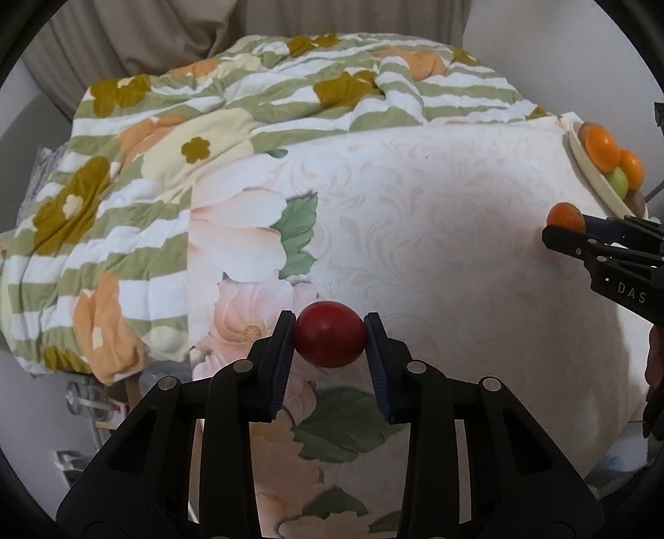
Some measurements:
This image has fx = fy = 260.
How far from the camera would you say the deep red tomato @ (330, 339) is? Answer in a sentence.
Its depth is about 9.9 centimeters.
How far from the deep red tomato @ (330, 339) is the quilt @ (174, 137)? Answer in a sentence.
My estimate is 58.3 centimeters.
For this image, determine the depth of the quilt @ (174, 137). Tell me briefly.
45.6 centimeters.
